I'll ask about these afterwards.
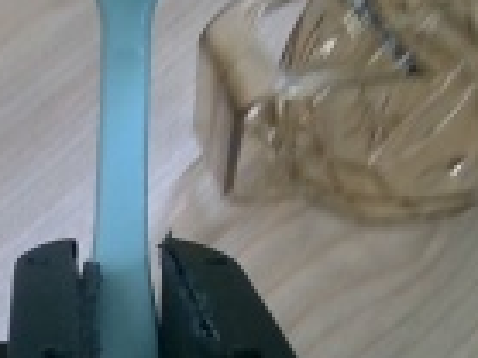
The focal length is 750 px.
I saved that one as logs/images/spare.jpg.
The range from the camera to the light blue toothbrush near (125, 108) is 4.0in.
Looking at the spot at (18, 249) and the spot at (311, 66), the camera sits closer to the spot at (311, 66).
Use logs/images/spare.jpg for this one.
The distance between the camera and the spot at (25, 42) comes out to 9.4in.
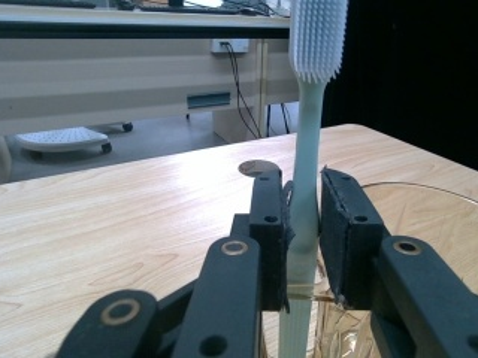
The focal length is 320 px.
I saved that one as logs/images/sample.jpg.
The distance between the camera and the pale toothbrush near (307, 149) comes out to 4.0in.
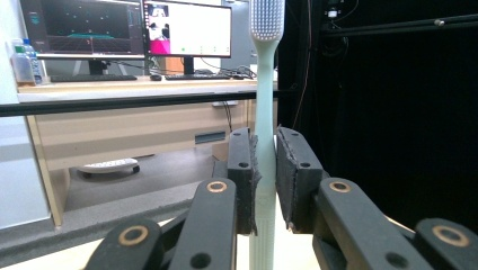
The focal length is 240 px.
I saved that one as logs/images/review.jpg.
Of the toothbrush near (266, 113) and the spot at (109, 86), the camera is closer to the toothbrush near (266, 113).
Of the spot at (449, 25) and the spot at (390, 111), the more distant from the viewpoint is the spot at (390, 111).
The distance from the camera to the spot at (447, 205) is 39.0in.
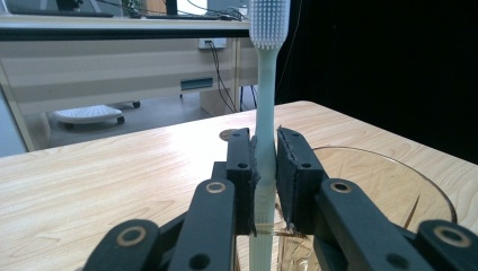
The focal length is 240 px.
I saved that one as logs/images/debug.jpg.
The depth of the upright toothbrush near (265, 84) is 4.1in.
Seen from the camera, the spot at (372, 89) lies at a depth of 47.2in.
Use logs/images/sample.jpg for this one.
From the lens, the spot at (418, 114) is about 48.4in away.
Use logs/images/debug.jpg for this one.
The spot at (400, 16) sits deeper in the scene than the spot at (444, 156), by 26.3in.
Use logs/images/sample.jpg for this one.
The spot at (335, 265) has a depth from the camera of 3.3in.
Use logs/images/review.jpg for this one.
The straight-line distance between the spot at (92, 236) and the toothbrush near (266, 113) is 61.8in.
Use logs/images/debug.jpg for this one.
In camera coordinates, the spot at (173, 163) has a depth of 12.7in.
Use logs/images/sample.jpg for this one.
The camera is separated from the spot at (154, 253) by 10.2in.
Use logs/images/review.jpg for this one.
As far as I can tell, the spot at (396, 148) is 45.6in from the camera.
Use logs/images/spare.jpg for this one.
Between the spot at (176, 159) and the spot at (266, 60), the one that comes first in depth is the spot at (266, 60).
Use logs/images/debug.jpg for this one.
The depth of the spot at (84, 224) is 8.8in.
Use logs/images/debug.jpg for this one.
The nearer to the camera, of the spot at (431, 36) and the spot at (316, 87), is the spot at (431, 36).
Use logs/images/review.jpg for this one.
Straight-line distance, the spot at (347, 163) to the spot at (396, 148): 12.3in.
